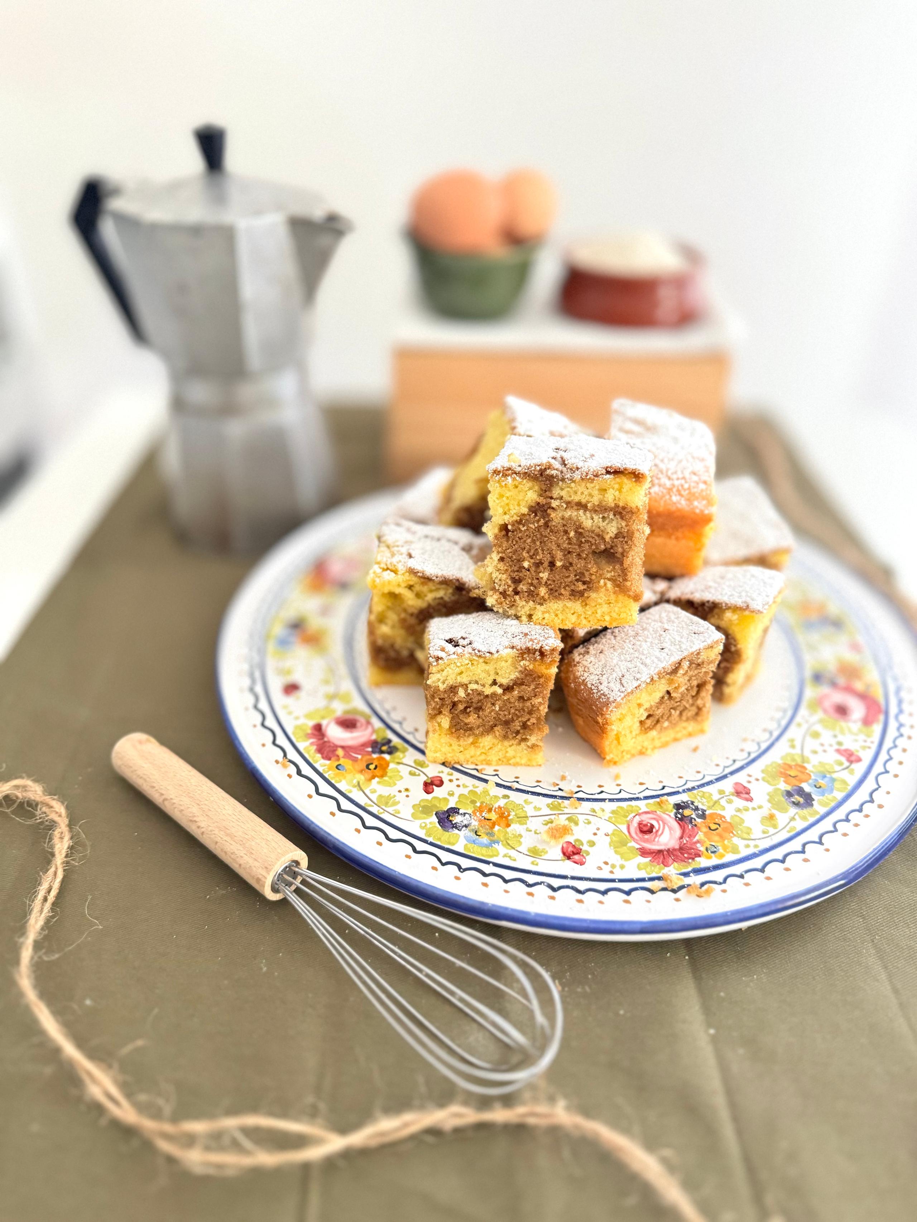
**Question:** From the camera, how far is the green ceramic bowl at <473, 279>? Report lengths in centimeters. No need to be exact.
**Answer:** Depth: 66 cm.

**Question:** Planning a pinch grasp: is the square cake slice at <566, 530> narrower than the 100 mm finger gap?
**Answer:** yes

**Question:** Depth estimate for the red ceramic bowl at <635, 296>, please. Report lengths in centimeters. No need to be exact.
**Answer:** It's about 67 cm away.

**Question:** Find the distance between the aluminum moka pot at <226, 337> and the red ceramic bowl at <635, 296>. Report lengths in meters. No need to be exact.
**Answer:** 0.23 m or so.

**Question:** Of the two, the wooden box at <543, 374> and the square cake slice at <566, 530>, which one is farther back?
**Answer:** The wooden box is further.

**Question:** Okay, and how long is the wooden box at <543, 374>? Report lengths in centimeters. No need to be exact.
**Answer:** 19 cm end to end.

